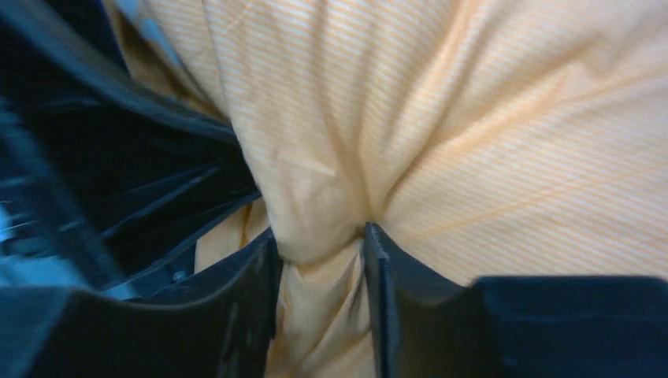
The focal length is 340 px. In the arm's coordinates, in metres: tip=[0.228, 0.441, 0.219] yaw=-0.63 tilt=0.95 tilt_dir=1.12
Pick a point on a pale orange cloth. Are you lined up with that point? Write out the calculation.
Pale orange cloth: at (455, 121)
Going straight down, the gripper lands at: (327, 230)
Error right in the image ≈ 0.053 m
Error up in the image ≈ 0.040 m
Image right, in the arm's axes = (cos(yaw), sin(yaw)) = (cos(-0.63), sin(-0.63)) = (0.808, -0.589)
Image up, in the arm's axes = (-sin(yaw), cos(yaw)) = (0.589, 0.808)
Move = error right × image right + error up × image up = 0.053 × (0.808, -0.589) + 0.040 × (0.589, 0.808) = (0.066, 0.001) m
Target = tip + move = (0.228, 0.441) + (0.066, 0.001) = (0.294, 0.442) m
Length of the move = √(0.066² + 0.001²) = 0.066 m
Lined up (within 0.02 m)? 0.066 ≥ 0.02, so no
